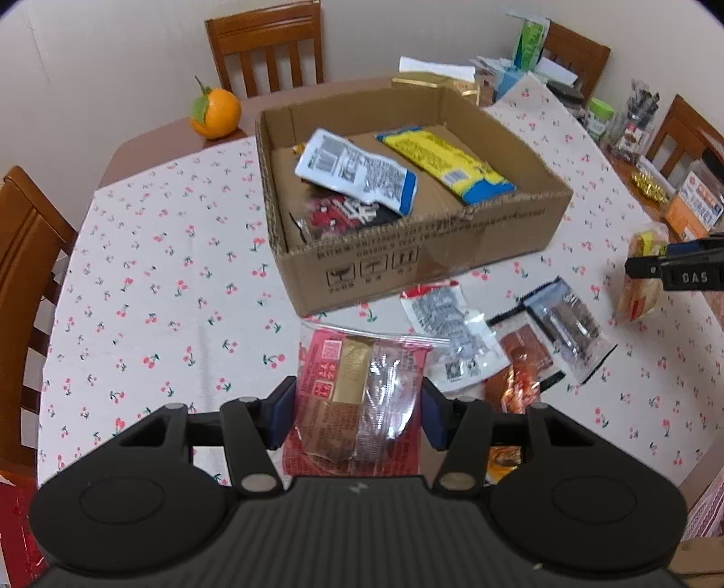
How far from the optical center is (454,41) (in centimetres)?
103.9

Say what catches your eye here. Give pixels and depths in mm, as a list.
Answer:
- tablecloth [150, 289]: 289 mm
- orange [215, 113]: 399 mm

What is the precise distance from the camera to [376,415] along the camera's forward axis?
0.13m

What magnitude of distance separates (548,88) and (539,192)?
330 millimetres

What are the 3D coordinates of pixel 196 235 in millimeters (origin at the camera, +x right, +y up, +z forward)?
(-172, 73, 325)

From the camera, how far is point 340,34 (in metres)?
0.94

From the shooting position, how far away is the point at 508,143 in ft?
0.99

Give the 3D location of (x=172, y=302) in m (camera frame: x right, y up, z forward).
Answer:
(-0.173, 0.002, 0.280)

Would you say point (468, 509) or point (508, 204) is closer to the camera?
point (468, 509)

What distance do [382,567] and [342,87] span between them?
26.52 inches

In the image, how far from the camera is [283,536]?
0.146ft

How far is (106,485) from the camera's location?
0.05m

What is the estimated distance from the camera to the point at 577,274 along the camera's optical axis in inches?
11.33

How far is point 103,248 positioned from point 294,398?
14.20 inches

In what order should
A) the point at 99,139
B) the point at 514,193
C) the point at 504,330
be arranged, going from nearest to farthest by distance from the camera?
the point at 504,330, the point at 514,193, the point at 99,139

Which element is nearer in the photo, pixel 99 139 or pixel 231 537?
pixel 231 537

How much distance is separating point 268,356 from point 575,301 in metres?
0.26

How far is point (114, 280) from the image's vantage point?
297 mm
